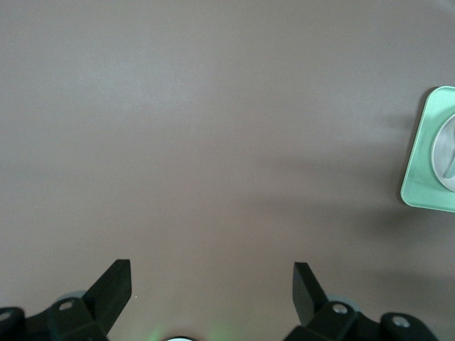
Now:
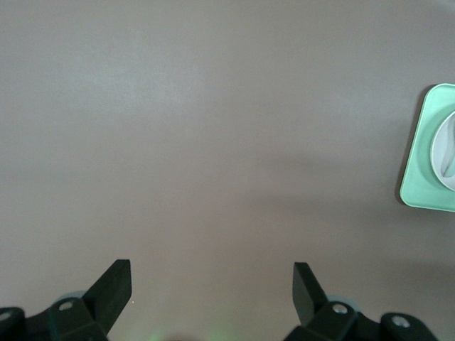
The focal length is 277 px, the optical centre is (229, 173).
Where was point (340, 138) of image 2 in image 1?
[343, 138]
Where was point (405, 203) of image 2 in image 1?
[406, 203]
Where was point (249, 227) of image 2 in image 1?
[252, 225]
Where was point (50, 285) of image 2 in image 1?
[54, 279]
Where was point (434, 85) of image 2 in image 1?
[436, 87]
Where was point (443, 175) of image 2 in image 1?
[444, 176]
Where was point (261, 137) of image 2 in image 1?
[266, 136]
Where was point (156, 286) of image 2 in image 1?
[158, 282]
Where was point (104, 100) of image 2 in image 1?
[112, 97]
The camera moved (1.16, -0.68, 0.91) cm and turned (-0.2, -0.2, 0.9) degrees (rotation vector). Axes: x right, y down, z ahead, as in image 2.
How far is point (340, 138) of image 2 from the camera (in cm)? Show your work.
Same point in image 1: (343, 138)
Lens distortion: small
Corrected for the turn = (343, 138) rotated by (0.2, 0.2, -0.9) degrees = (344, 135)
Parallax in x = 344 − 340 = 4 px, too small to triangulate
Estimated depth ≈ 58.9 cm
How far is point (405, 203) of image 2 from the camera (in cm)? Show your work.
Same point in image 1: (406, 203)
Lens distortion: small
Corrected for the turn = (406, 203) rotated by (0.2, 0.2, -0.9) degrees = (408, 199)
Parallax in y = 199 − 203 = -4 px, too small to triangulate
Estimated depth ≈ 61.5 cm
